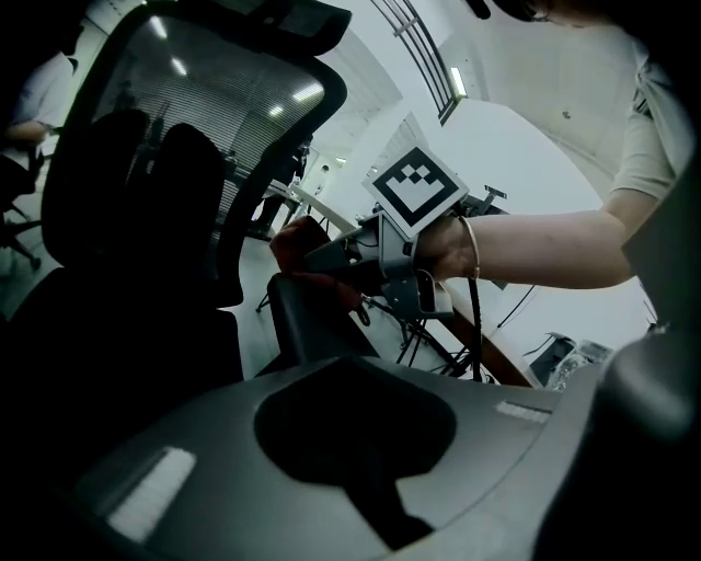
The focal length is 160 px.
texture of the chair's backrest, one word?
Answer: Mesh
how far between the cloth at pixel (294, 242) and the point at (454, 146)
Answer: ~2916 millimetres
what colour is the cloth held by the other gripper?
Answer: Dark red
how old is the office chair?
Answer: Can't tell the chair's age from the photo.
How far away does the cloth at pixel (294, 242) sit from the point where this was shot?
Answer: ~199 millimetres
